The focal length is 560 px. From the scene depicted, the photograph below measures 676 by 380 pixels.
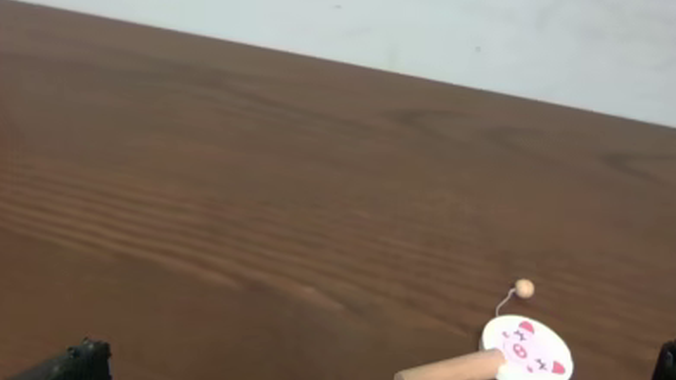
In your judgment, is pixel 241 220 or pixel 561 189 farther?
pixel 561 189

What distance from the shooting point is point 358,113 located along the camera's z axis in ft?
1.72

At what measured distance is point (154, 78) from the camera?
0.54m

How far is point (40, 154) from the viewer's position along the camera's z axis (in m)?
0.42

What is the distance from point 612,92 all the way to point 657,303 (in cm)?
28.3

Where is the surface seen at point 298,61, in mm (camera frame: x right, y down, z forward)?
(-42, -139, 607)

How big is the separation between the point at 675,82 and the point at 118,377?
1.817 ft

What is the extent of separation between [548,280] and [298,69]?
0.34 metres

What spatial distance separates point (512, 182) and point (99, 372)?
1.323 feet

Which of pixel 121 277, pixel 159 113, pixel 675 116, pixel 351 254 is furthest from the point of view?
pixel 675 116

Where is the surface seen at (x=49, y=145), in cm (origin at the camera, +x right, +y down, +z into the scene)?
(-21.4, -3.3, 42.9)

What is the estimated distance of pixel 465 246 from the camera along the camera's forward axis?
38.1 centimetres

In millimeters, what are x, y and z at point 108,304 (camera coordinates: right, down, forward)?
(-123, 62, 311)

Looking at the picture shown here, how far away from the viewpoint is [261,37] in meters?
0.62

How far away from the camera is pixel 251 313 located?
0.32 metres

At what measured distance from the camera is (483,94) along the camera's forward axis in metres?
0.59

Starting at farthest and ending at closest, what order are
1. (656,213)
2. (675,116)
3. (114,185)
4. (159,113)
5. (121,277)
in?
(675,116), (159,113), (656,213), (114,185), (121,277)

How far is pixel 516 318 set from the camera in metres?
0.32

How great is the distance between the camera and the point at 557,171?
0.47m

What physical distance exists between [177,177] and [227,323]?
5.65 inches

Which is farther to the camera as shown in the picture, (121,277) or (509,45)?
(509,45)

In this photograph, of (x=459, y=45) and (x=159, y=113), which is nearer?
(x=159, y=113)

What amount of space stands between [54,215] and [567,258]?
0.34m
